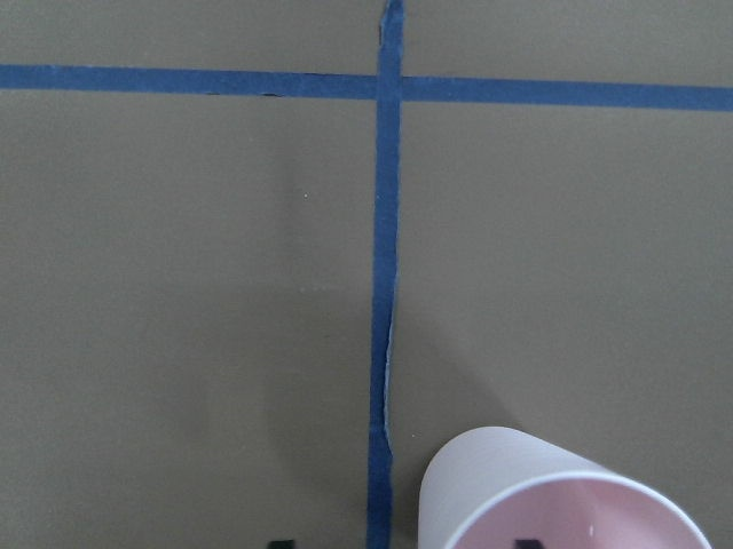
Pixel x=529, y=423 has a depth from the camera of 22 centimeters.
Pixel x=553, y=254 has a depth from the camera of 22 centimeters.
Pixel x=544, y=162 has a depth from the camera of 22 centimeters.
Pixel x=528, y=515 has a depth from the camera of 21 centimeters.
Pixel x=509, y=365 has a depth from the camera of 22 centimeters.
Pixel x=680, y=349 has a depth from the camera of 22 centimeters.
